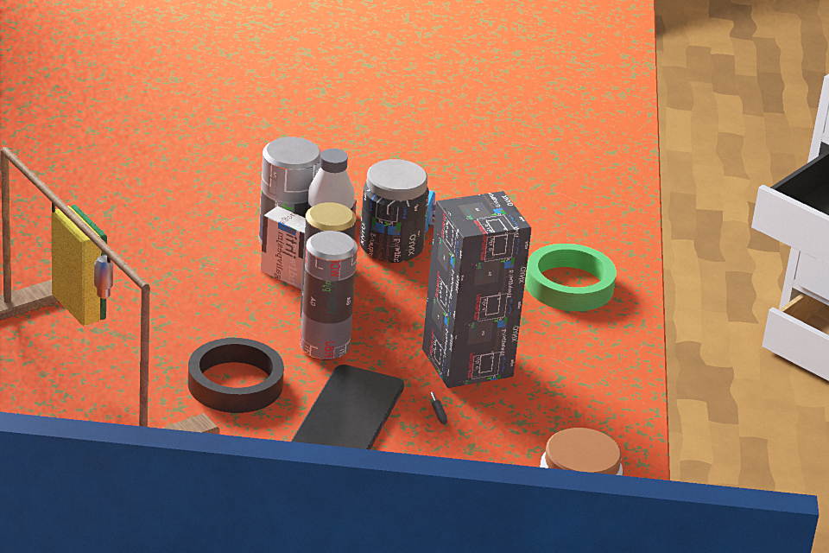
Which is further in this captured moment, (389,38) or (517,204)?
(389,38)

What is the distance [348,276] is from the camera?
249.9cm

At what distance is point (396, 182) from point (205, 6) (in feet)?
2.06

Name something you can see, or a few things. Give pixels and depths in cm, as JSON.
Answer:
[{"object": "phone", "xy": [351, 409], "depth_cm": 247.3}]

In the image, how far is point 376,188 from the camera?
105.09 inches

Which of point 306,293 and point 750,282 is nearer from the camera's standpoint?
point 306,293

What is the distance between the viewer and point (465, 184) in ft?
9.41

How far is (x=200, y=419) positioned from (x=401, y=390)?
0.22 metres

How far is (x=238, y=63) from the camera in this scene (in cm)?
306.8

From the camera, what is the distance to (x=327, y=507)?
158.0cm

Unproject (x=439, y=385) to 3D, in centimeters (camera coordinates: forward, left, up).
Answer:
(253.2, -2.7, -11.4)

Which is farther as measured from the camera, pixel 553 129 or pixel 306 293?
pixel 553 129

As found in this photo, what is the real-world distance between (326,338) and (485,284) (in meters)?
0.18

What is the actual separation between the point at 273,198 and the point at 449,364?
30.5 cm

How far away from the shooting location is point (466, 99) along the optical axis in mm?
3036

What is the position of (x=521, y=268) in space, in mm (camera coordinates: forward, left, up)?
(2474, -109, 8)

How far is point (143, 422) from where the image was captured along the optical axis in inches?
93.46

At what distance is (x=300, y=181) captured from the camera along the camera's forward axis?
265.3 cm
